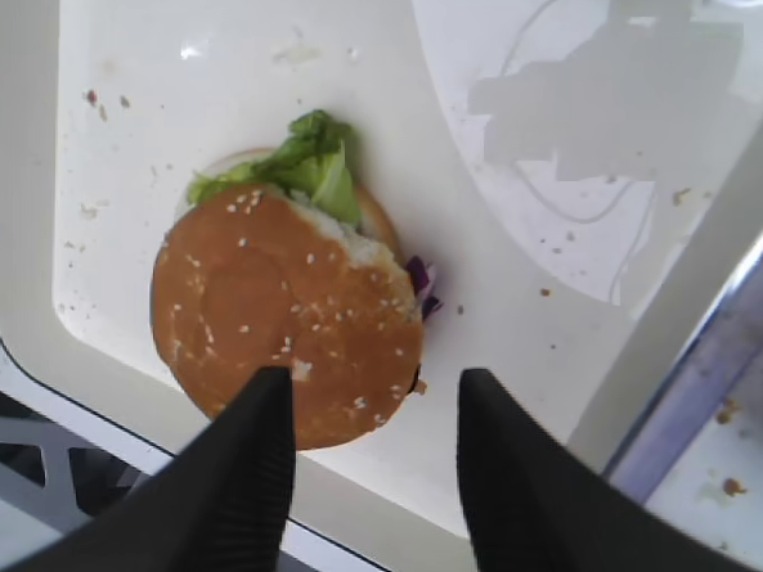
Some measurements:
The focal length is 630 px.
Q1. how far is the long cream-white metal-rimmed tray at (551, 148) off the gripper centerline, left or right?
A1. Right by 5.3 cm.

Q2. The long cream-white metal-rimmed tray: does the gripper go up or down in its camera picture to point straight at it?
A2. Up.

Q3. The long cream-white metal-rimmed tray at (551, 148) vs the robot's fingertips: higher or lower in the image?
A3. Higher.

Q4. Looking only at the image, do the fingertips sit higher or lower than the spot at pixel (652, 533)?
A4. Higher.

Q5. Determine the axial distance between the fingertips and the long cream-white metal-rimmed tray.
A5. 8.8 cm.

